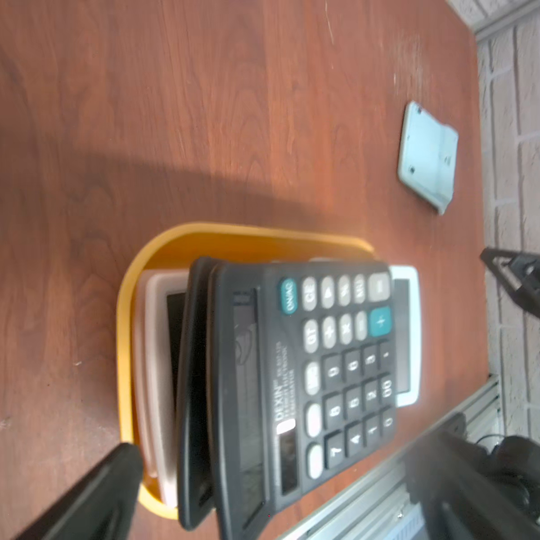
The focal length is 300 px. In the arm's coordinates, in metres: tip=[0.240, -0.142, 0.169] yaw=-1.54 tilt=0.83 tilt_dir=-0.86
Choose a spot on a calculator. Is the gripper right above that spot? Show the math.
Calculator: pixel (302, 332)
Where the gripper would land: (212, 406)
Offset right in the picture ~ 0.051 m
Offset up in the picture ~ 0.024 m
Picture right, in the arm's axes = (cos(yaw), sin(yaw)) = (cos(-1.54), sin(-1.54)) = (0.031, -1.000)
Picture up, in the arm's axes = (-sin(yaw), cos(yaw)) = (1.000, 0.031)
Move = offset right * picture right + offset up * picture up = 0.051 * (0.031, -1.000) + 0.024 * (1.000, 0.031) = (0.026, -0.050) m
Goal = tip + move = (0.240, -0.142) + (0.026, -0.050) = (0.266, -0.192) m
Length of the move = sqrt(0.026**2 + (-0.050)**2) = 0.056 m
Lined up (within 0.02 m)? 0.056 >= 0.02, so no
